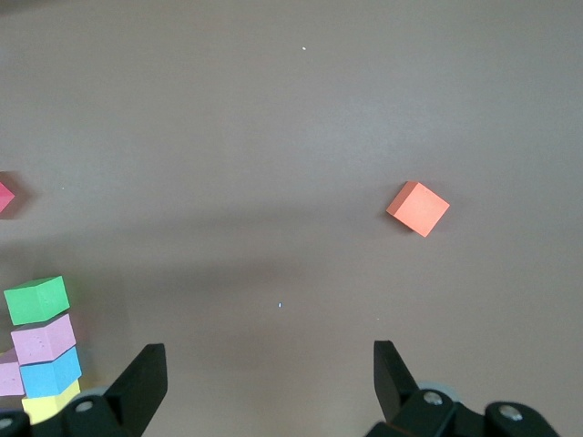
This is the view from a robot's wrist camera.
Ranking point (508, 352) and the orange cube at pixel (419, 208) by depth, the farther comes out as point (508, 352).
The vector from the orange cube at pixel (419, 208) to the green block at pixel (37, 300) has a length of 635 mm.
The distance from the camera to the green block at pixel (37, 300) is 580 mm.
The photo places point (171, 397) at a depth of 658 mm.
From where the picture was taken, point (428, 391) is about 107 mm away.
The camera is separated from point (458, 89) by 556 mm.
The photo places point (309, 139) at a depth of 580 mm.
The camera sees point (523, 368) at a depth of 613 mm.
